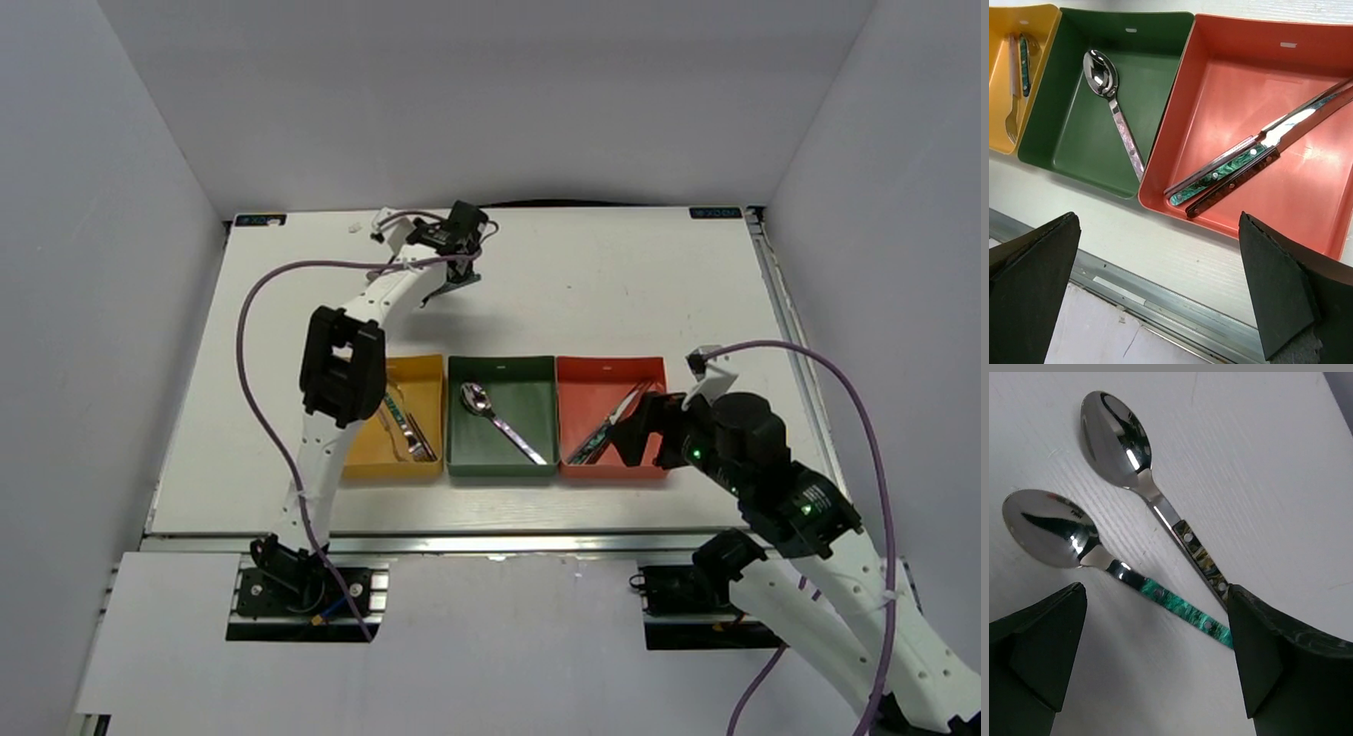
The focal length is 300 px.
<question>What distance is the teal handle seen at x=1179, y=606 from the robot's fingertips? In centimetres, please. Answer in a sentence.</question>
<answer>The separation between the fingertips and the teal handle seen at x=1179, y=606 measures 7.1 centimetres.</answer>
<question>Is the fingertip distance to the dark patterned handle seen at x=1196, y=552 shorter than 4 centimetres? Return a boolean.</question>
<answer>False</answer>
